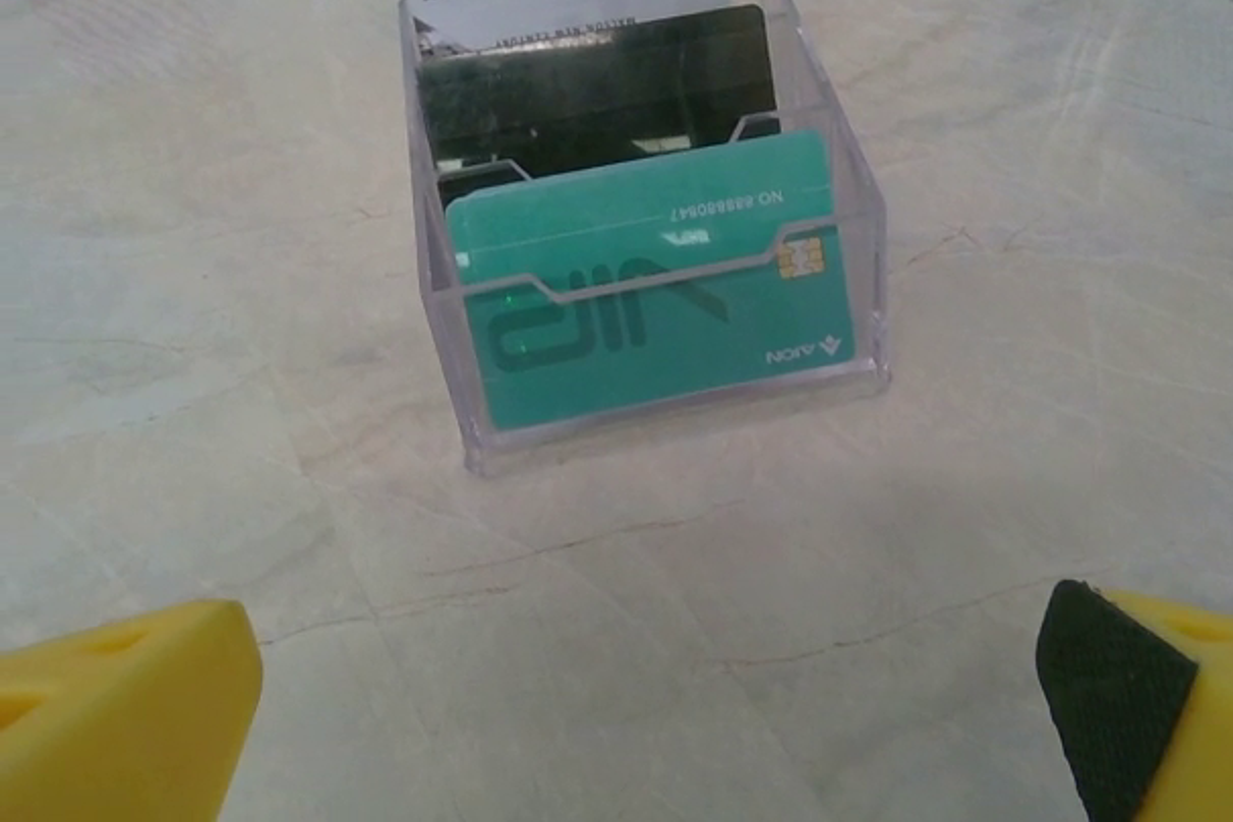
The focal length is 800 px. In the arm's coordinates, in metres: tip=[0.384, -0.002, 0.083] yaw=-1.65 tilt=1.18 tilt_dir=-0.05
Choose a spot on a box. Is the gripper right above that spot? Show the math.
Box: at (743, 287)
Going straight down, the gripper lands at: (682, 784)
Offset right in the picture ≈ 0.019 m
Offset up in the picture ≈ 0.098 m
Picture right, in the arm's axes = (cos(yaw), sin(yaw)) = (cos(-1.65), sin(-1.65)) = (-0.079, -0.997)
Picture up, in the arm's axes = (-sin(yaw), cos(yaw)) = (0.997, -0.079)
Move = offset right · picture right + offset up · picture up = 0.019 · (-0.079, -0.997) + 0.098 · (0.997, -0.079) = (0.096, -0.027) m
New position = tip + move = (0.384, -0.002) + (0.096, -0.027) = (0.480, -0.029) m
Distance to move = √(0.096² + (-0.027)²) = 0.100 m
Lined up (within 0.02 m)? 0.100 ≥ 0.02, so no
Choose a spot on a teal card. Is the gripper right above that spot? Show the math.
Teal card: at (584, 230)
Going straight down, the gripper lands at: (682, 784)
Offset right in the picture ≈ -0.017 m
Offset up in the picture ≈ 0.105 m
Picture right, in the arm's axes = (cos(yaw), sin(yaw)) = (cos(-1.65), sin(-1.65)) = (-0.079, -0.997)
Picture up, in the arm's axes = (-sin(yaw), cos(yaw)) = (0.997, -0.079)
Move = offset right · picture right + offset up · picture up = -0.017 · (-0.079, -0.997) + 0.105 · (0.997, -0.079) = (0.106, 0.009) m
New position = tip + move = (0.384, -0.002) + (0.106, 0.009) = (0.490, 0.007) m
Distance to move = √(0.106² + 0.009²) = 0.106 m
Lined up (within 0.02 m)? 0.106 ≥ 0.02, so no
